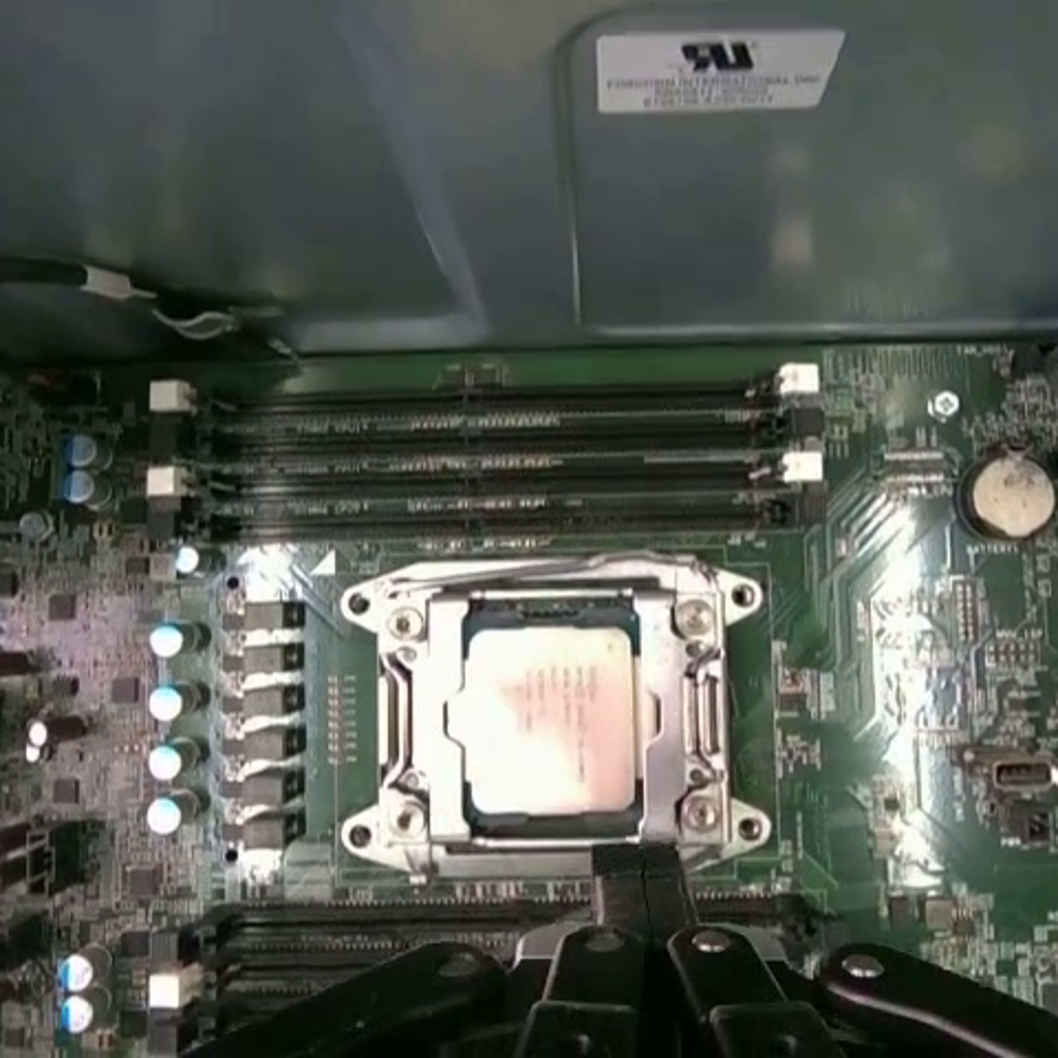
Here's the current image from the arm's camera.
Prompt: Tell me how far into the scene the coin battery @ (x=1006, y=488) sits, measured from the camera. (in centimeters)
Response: 21.1cm

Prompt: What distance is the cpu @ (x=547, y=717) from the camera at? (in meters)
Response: 0.205m

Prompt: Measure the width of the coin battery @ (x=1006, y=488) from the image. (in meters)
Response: 0.023m

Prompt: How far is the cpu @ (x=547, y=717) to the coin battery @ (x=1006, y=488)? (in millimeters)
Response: 123mm

